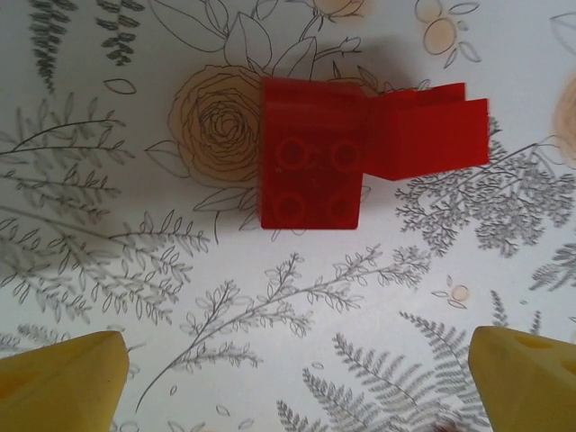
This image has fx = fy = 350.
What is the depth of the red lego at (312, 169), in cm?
11.2
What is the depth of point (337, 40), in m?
0.118
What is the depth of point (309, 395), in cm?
14.8
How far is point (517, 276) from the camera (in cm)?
15.3
